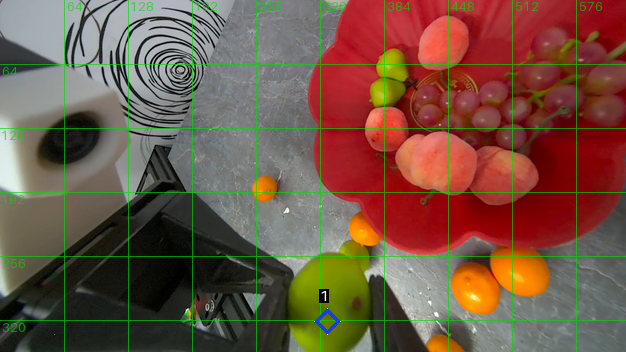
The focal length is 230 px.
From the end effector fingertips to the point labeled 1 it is 2.1 cm.
